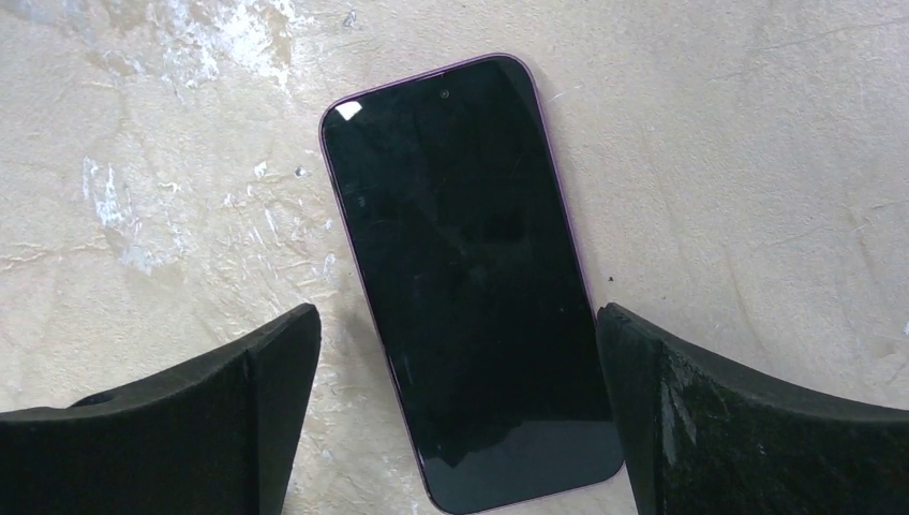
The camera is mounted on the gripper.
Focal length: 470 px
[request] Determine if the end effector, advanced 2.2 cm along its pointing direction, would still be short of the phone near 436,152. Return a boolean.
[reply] true
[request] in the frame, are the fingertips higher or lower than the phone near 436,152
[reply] lower
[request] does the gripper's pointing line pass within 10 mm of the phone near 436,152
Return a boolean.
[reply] false
